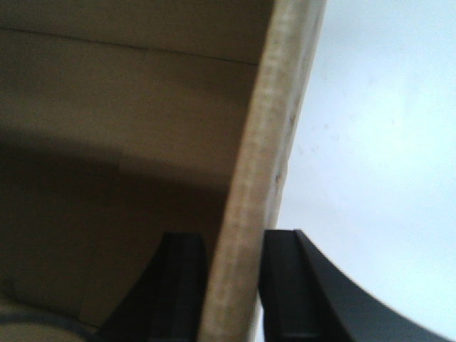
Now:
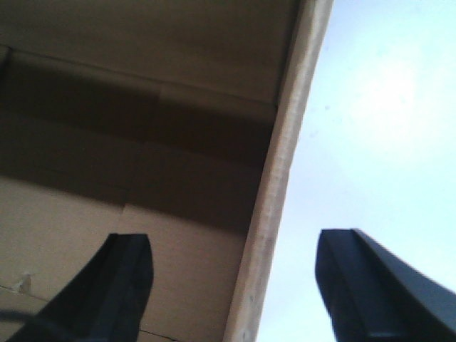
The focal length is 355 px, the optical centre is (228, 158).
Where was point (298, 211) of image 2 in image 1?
[307, 219]
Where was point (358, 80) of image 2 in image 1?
[360, 107]
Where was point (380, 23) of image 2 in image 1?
[378, 58]
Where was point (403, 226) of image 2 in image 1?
[403, 235]
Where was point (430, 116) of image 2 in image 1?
[425, 138]
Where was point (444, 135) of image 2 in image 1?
[438, 155]
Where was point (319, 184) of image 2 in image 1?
[326, 196]
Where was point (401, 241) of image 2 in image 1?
[402, 248]
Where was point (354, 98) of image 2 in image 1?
[356, 122]
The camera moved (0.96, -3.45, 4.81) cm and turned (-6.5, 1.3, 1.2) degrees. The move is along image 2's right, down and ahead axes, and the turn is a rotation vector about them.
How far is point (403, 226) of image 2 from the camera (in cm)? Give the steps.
Same point in image 1: (403, 235)
Lens distortion: small
Without the rotation = (403, 235) rotated by (6.5, -1.3, -1.2) degrees = (391, 190)
Disparity in y = 190 − 226 = -36 px
Pixels from centre = 190 − 158 = 32 px
Depth = (focal length × move down − pixels from centre × move ahead) ÷ disparity = (355 × (-3.45) − 32 × 4.81) ÷ (-36) = (-1224.75 − 153.92) ÷ (-36) = -1378.67 ÷ (-36) = 38.3 cm
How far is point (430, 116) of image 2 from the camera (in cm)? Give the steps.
Same point in image 1: (425, 138)
Lens distortion: small
Without the rotation = (425, 138) rotated by (6.5, -1.3, -1.2) degrees = (416, 94)
Disparity in y = 94 − 116 = -22 px
Pixels from centre = 94 − 158 = -64 px
Depth = (focal length × move down − pixels from centre × move ahead) ÷ disparity = (355 × (-3.45) − (-64) × 4.81) ÷ (-22) = (-1224.75 − (-307.84)) ÷ (-22) = -916.91 ÷ (-22) = 41.7 cm
